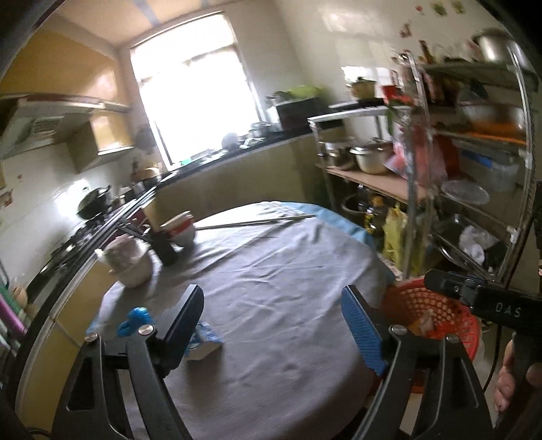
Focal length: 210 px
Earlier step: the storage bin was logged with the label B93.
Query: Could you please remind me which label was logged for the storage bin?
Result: B93
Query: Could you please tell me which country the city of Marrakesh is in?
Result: Marrakesh is in Morocco.
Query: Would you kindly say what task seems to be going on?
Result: The gripper seems to be about to pick up small items from a grey surface in a kitchen.
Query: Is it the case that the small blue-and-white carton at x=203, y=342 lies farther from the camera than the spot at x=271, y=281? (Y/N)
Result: N
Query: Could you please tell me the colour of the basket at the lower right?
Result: Red
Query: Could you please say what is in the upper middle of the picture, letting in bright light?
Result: A window
